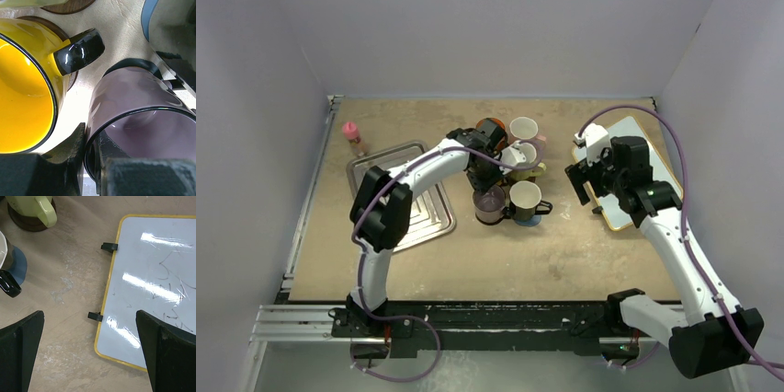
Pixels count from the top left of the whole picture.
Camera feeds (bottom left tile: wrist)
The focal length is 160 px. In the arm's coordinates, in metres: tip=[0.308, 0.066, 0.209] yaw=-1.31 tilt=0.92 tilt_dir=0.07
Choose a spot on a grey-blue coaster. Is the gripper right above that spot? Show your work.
Grey-blue coaster: pixel (19, 265)
Where the gripper would land: (68, 303)
Gap right in the image ≈ -0.095 m
Gap up in the image ≈ 0.077 m
Image right, in the arm's axes = (cos(yaw), sin(yaw)) = (cos(-1.31), sin(-1.31)) = (0.258, -0.966)
Image up, in the arm's axes = (-sin(yaw), cos(yaw)) = (0.966, 0.258)
Move = gap right · image right + gap up · image up = -0.095 · (0.258, -0.966) + 0.077 · (0.966, 0.258) = (0.050, 0.112) m
Target = tip + move = (0.308, 0.066) + (0.050, 0.112) = (0.358, 0.178) m
Distance to move = √(0.050² + 0.112²) = 0.123 m
Lined up (within 0.02 m)? 0.123 ≥ 0.02, so no
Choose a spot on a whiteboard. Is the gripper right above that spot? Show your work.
Whiteboard: pixel (161, 277)
Where the gripper would land: (68, 303)
Gap right in the image ≈ 0.167 m
Gap up in the image ≈ 0.050 m
Image right, in the arm's axes = (cos(yaw), sin(yaw)) = (cos(-1.31), sin(-1.31)) = (0.258, -0.966)
Image up, in the arm's axes = (-sin(yaw), cos(yaw)) = (0.966, 0.258)
Move = gap right · image right + gap up · image up = 0.167 · (0.258, -0.966) + 0.050 · (0.966, 0.258) = (0.091, -0.148) m
Target = tip + move = (0.308, 0.066) + (0.091, -0.148) = (0.399, -0.082) m
Distance to move = √(0.091² + (-0.148)²) = 0.174 m
Lined up (within 0.02 m)? 0.174 ≥ 0.02, so no
